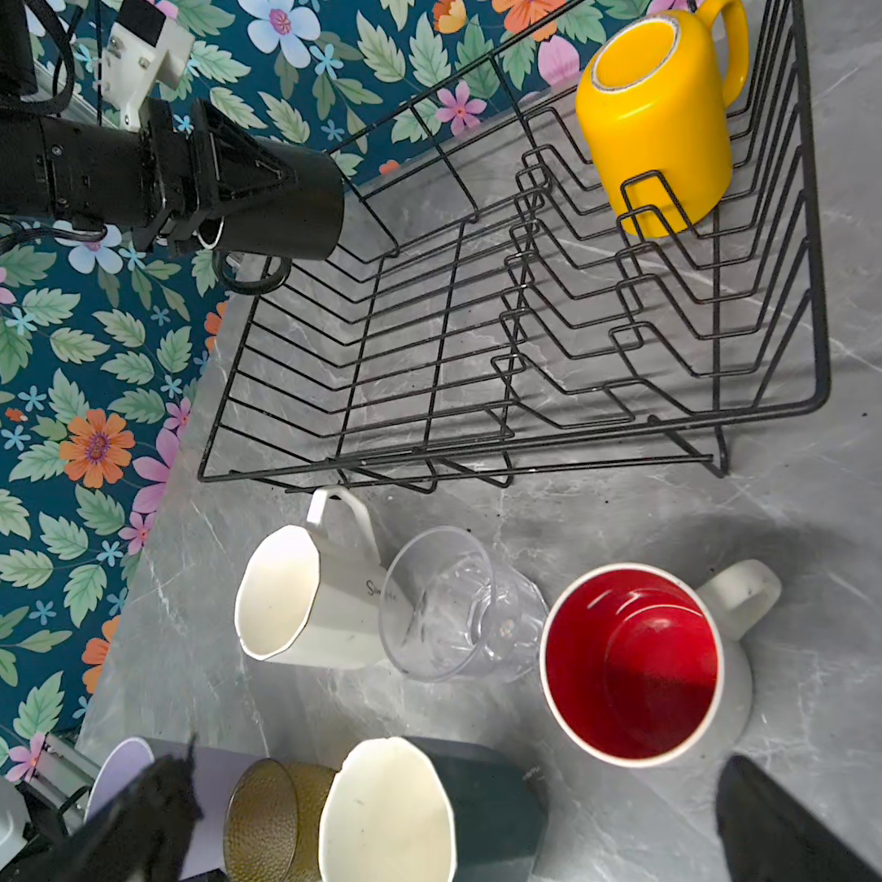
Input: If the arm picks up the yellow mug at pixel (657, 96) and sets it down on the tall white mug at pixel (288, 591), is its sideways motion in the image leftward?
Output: Yes
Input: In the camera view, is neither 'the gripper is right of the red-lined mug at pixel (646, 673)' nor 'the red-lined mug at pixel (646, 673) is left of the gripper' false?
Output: No
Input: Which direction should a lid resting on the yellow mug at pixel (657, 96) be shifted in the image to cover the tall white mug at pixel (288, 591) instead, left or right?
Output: Left
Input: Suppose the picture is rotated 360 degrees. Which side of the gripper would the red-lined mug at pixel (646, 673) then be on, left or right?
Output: Right
